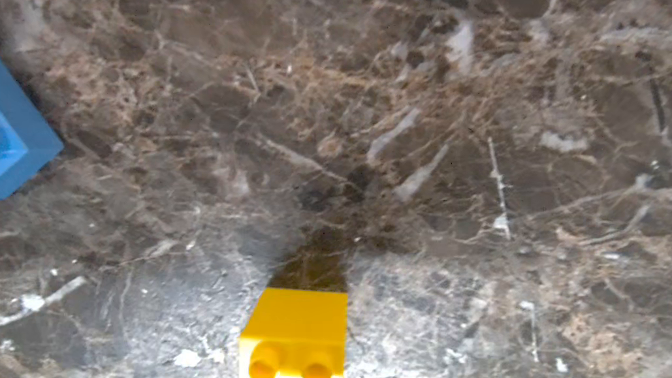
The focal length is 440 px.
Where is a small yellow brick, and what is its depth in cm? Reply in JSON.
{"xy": [290, 348], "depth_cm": 13.0}
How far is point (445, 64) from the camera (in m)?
0.147
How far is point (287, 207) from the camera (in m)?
0.160
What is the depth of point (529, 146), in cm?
15.2
